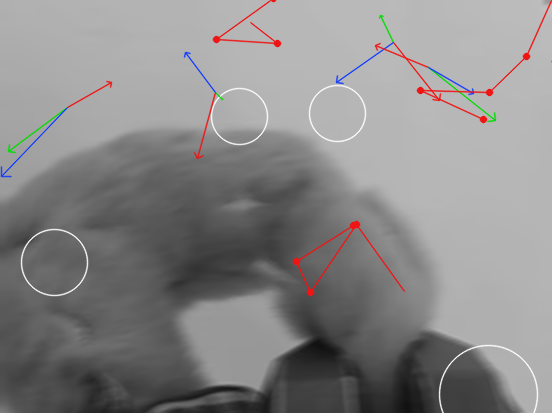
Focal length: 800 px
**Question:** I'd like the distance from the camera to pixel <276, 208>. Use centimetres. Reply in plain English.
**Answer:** The z-distance from the camera to pixel <276, 208> is 10 cm.

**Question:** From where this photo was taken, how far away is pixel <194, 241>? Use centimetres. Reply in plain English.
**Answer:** The z-distance from the camera to pixel <194, 241> is 11 cm.

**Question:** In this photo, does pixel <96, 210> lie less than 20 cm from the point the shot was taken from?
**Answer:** Yes

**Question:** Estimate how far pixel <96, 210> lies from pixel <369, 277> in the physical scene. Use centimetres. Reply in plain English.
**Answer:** Straight-line distance, pixel <369, 277> to pixel <96, 210>: 4 cm.

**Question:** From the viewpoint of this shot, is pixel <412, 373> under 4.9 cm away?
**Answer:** No

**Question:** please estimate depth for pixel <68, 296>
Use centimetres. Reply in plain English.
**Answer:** From the viewpoint of this photo, pixel <68, 296> is 10 cm away.

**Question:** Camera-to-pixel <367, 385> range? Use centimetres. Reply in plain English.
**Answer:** The camera is separated from pixel <367, 385> by 8 cm.

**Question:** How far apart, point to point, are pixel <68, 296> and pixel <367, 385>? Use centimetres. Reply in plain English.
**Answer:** Taking depth into account, pixel <68, 296> and pixel <367, 385> are 4 cm apart.

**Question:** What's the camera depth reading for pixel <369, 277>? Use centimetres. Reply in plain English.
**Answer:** The camera's distance to pixel <369, 277> comes out to 9 cm.

